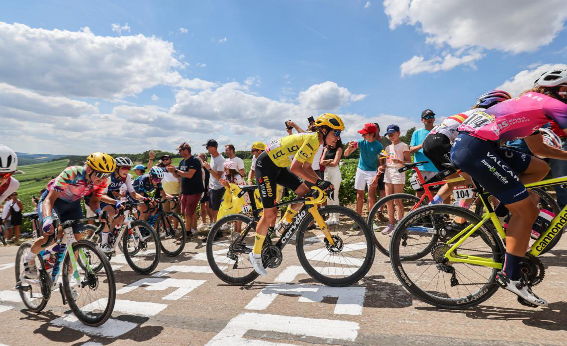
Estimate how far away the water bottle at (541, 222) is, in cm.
313.3
